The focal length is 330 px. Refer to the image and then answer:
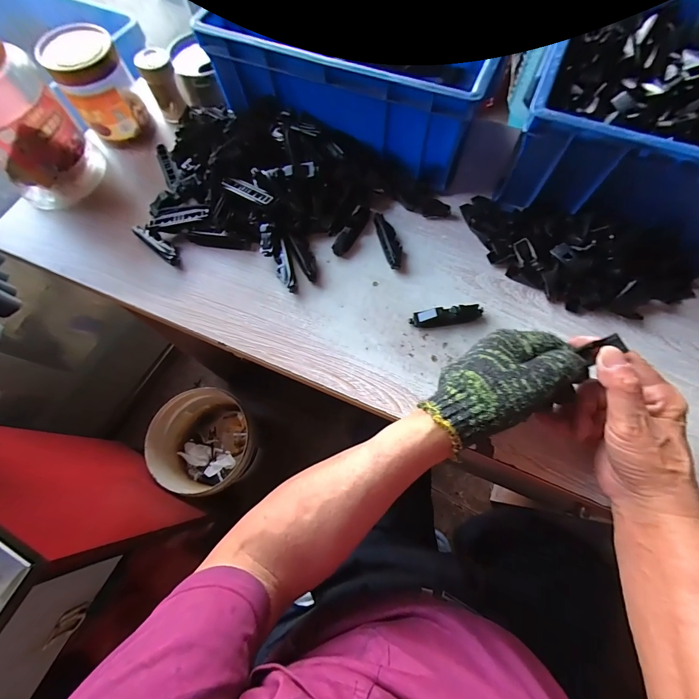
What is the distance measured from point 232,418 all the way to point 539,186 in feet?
3.083

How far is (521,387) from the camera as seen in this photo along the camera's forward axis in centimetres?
25.7

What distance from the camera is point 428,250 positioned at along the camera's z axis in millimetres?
417

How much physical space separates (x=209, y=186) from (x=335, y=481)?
1.277 ft

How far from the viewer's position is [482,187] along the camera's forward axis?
1.448 feet

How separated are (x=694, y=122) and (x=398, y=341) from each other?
37.3cm

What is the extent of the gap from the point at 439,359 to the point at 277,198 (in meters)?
0.267

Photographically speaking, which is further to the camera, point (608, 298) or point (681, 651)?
point (608, 298)

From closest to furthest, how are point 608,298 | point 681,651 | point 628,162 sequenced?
1. point 681,651
2. point 628,162
3. point 608,298

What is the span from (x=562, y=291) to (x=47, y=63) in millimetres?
653

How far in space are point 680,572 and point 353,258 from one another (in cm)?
39.3

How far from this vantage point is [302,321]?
0.390 metres

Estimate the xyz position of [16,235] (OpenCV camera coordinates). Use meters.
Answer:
(-0.444, -0.153, 0.444)

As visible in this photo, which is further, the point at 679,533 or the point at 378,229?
the point at 378,229

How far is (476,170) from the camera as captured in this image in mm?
453

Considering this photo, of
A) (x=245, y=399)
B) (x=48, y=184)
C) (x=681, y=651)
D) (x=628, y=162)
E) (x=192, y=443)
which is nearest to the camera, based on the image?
(x=681, y=651)

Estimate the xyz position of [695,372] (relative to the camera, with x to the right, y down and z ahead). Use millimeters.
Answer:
(362, 23, 351)

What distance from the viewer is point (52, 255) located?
43.0cm

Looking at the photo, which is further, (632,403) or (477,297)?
(477,297)

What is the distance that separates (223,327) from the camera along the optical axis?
1.272 feet

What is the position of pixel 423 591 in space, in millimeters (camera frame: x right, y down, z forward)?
(77, 253, 352)

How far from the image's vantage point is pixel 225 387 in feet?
3.853

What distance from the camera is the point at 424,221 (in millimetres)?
431
